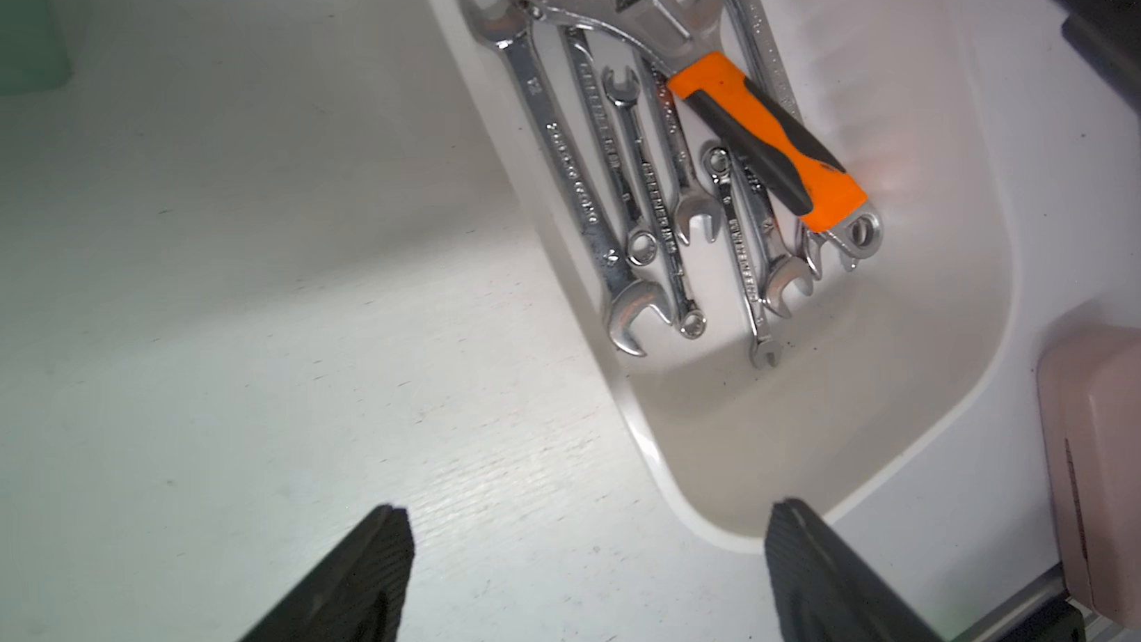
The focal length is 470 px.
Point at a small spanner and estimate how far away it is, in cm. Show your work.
Position in the image: (765, 352)
Edge pixels: (715, 146), (768, 366)
Span in the image = √((768 - 715)² + (366 - 146)²) = 226 px
Physical span ≈ 9.8 cm
Depth = focal length × physical span / span in the image = 470 × 9.8 / 226 = 20.4 cm
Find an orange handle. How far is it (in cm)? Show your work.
Position in the image: (793, 163)
Edge pixels: (693, 64), (846, 217)
Span in the image = √((846 - 693)² + (217 - 64)²) = 216 px
Physical span ≈ 8.8 cm
Depth = focal length × physical span / span in the image = 470 × 8.8 / 216 = 19.1 cm
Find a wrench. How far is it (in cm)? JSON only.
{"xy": [506, 33], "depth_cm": 17.5}
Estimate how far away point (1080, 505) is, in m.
0.273
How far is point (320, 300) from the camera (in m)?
0.164
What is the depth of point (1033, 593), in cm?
28.9
